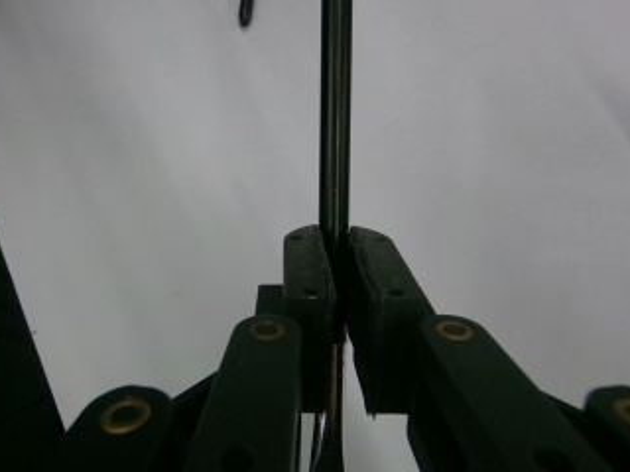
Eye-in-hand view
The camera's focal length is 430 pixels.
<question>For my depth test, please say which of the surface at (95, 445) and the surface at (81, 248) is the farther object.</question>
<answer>surface at (81, 248)</answer>
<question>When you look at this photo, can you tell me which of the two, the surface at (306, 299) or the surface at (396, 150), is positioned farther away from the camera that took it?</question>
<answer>surface at (396, 150)</answer>
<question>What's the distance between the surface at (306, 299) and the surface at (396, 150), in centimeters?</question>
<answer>15.7</answer>
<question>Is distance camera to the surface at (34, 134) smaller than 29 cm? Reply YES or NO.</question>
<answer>YES.</answer>
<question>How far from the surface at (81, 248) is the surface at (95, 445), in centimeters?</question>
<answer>18.6</answer>
